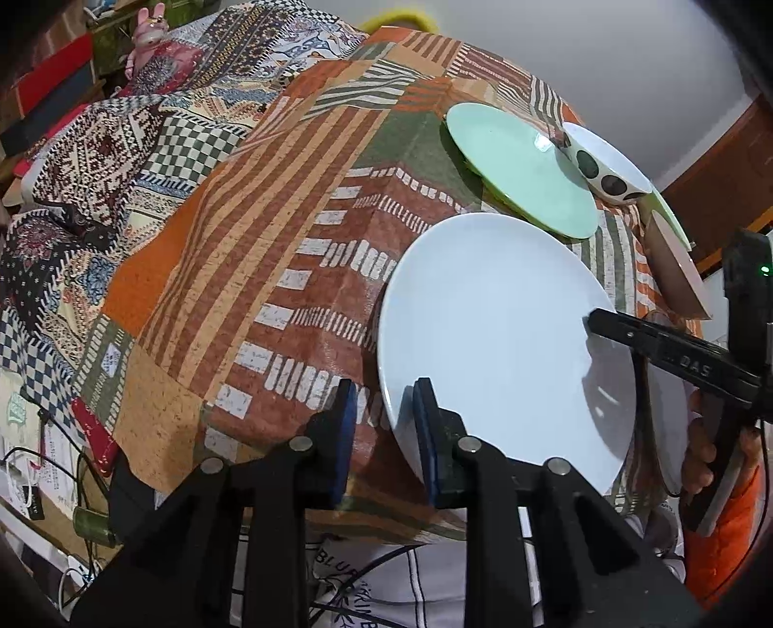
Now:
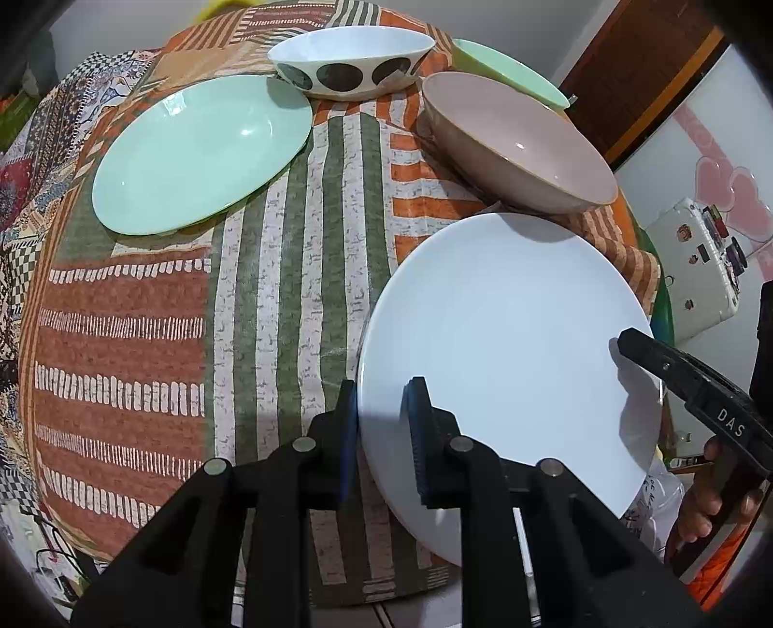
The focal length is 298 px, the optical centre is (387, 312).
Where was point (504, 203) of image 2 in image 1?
[670, 302]
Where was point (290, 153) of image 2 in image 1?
[594, 223]
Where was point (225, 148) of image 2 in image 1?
[546, 187]
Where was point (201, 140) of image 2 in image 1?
[525, 166]
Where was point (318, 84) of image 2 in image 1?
[597, 181]
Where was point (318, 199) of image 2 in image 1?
[611, 262]
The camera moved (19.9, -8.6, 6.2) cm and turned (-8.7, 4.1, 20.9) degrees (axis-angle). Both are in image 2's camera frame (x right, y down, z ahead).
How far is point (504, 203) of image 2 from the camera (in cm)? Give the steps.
Same point in image 1: (670, 302)
Lens distortion: too large to triangulate
Depth by eye ≈ 16.4 cm
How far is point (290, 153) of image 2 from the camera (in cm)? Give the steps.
Same point in image 1: (594, 223)
Lens distortion: too large to triangulate
Depth by eye ≈ 16.2 cm
